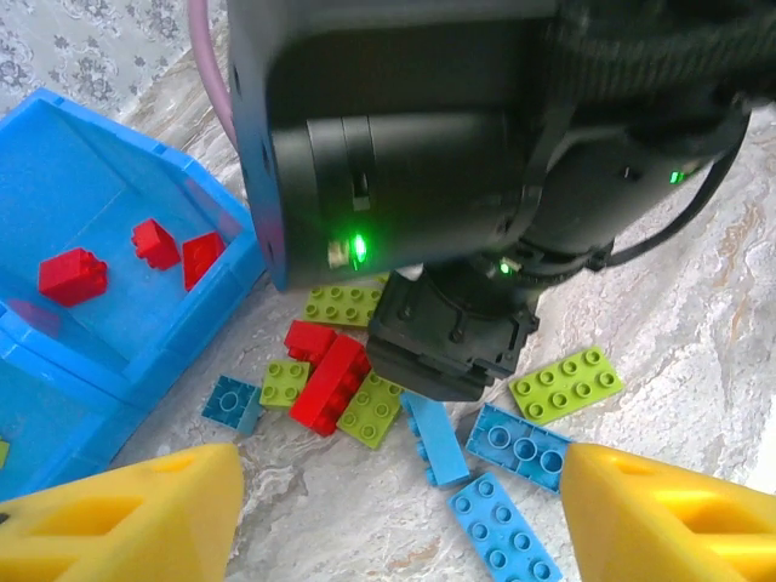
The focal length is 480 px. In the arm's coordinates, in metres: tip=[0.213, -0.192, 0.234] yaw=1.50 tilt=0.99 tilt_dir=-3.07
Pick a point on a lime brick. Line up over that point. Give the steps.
Lime brick: at (583, 378)
Going straight down, the gripper lands at: (478, 531)
Gap right in the picture ~ 0.072 m
Gap up in the picture ~ 0.087 m
Picture right, in the arm's axes = (cos(yaw), sin(yaw)) = (cos(1.50), sin(1.50)) = (0.071, 0.997)
Picture up, in the arm's axes = (-sin(yaw), cos(yaw)) = (-0.997, 0.071)
Move = gap right * picture right + gap up * picture up = 0.072 * (0.071, 0.997) + 0.087 * (-0.997, 0.071) = (-0.082, 0.078) m
New position = tip + move = (0.213, -0.192) + (-0.082, 0.078) = (0.131, -0.114) m
Length of the move = sqrt((-0.082)**2 + 0.078**2) = 0.113 m
Lined up already (within 0.02 m)? 0.113 >= 0.02, so no
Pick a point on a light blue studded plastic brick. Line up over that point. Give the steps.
Light blue studded plastic brick: at (440, 451)
Going straight down, the gripper lands at: (478, 531)
Gap right in the picture ~ -0.017 m
Gap up in the picture ~ 0.042 m
Picture right, in the arm's axes = (cos(yaw), sin(yaw)) = (cos(1.50), sin(1.50)) = (0.071, 0.997)
Picture up, in the arm's axes = (-sin(yaw), cos(yaw)) = (-0.997, 0.071)
Move = gap right * picture right + gap up * picture up = -0.017 * (0.071, 0.997) + 0.042 * (-0.997, 0.071) = (-0.043, -0.014) m
New position = tip + move = (0.213, -0.192) + (-0.043, -0.014) = (0.170, -0.206) m
Length of the move = sqrt((-0.043)**2 + (-0.014)**2) = 0.045 m
Lined up already (within 0.02 m)? 0.045 >= 0.02, so no
